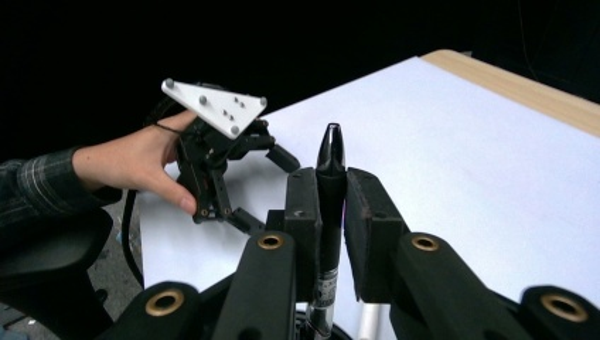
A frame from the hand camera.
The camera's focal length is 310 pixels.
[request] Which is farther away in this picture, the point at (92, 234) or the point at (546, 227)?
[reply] The point at (92, 234).
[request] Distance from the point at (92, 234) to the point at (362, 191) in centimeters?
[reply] Approximately 35.1 cm.
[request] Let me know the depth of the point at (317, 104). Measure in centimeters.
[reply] Approximately 48.3 cm.
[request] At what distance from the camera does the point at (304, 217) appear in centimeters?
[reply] Approximately 7.6 cm.
